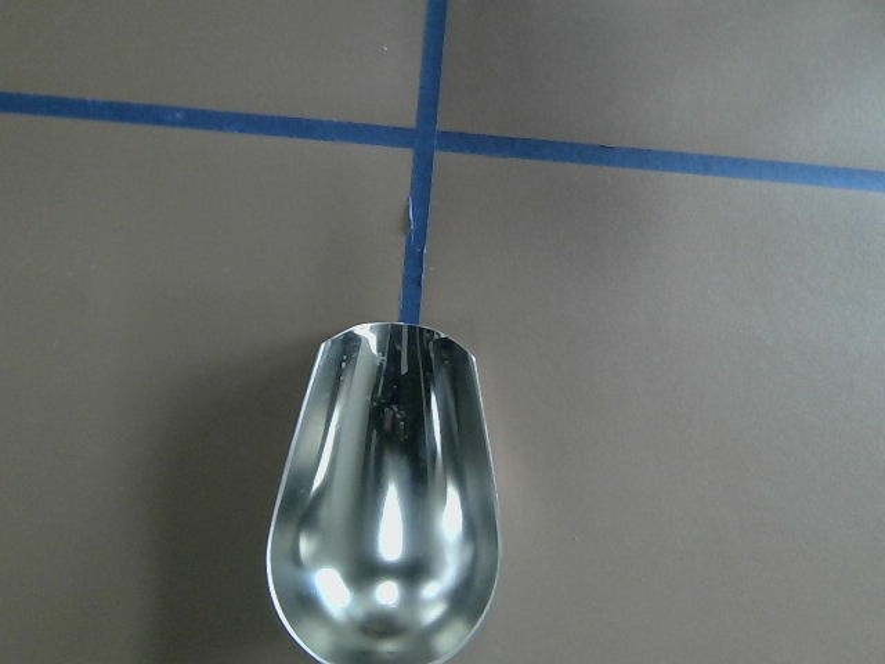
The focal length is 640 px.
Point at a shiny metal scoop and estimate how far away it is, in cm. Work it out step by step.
Location: (382, 545)
Edge pixels: (278, 493), (495, 493)
Apparent span = 495 - 278 = 217 px
Real span ≈ 9.6 cm
Depth = focal length * real span / apparent span = 640 * 9.6 / 217 = 28.3 cm
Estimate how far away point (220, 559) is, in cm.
30.9
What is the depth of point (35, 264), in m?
0.308
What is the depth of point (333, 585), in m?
0.279
